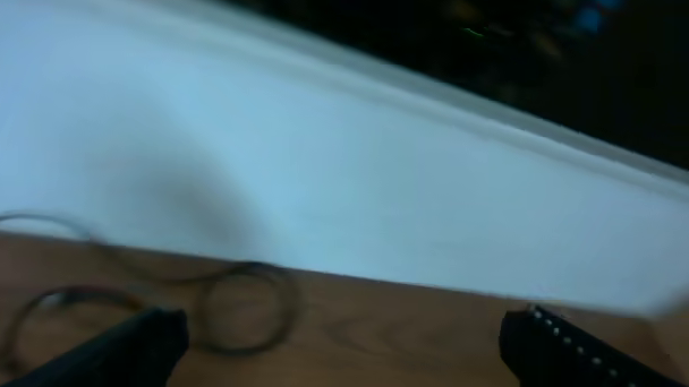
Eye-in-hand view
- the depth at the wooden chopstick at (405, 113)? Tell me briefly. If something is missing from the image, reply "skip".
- skip
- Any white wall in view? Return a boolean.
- True
